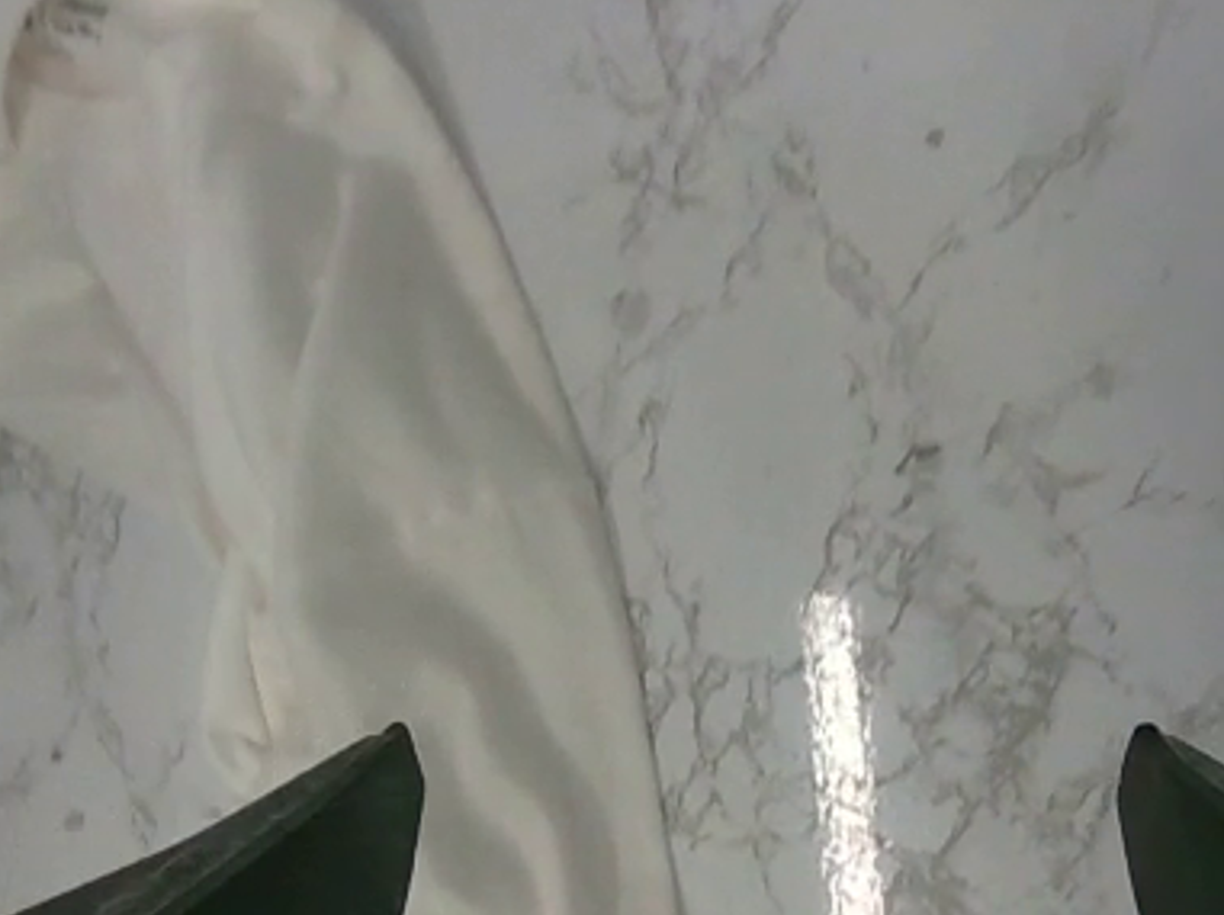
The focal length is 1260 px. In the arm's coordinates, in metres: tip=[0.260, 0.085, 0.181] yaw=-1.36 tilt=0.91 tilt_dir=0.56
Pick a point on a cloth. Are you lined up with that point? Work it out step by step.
Cloth: pixel (97, 168)
Spot straight below the gripper: (1061, 654)
Offset right in the picture ≈ -0.324 m
Offset up in the picture ≈ 0.158 m
Picture right, in the arm's axes = (cos(yaw), sin(yaw)) = (cos(-1.36), sin(-1.36)) = (0.209, -0.978)
Picture up, in the arm's axes = (-sin(yaw), cos(yaw)) = (0.978, 0.209)
Move = offset right × picture right + offset up × picture up = -0.324 × (0.209, -0.978) + 0.158 × (0.978, 0.209) = (0.087, 0.350) m
Target = tip + move = (0.260, 0.085) + (0.087, 0.350) = (0.347, 0.435) m
Distance to move = √(0.087² + 0.350²) = 0.361 m
Lined up (within 0.02 m)? 0.361 ≥ 0.02, so no
